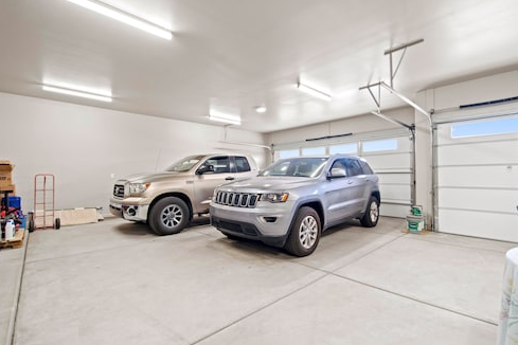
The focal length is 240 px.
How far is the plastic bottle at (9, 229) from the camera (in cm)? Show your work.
Edge pixels: (9, 219), (9, 240)
Physical size: about 37.1 cm
Apparent size = 240 - 219 = 21 px
Depth = focal length * physical size / apparent size = 240 * 37.1 / 21 = 424.0 cm
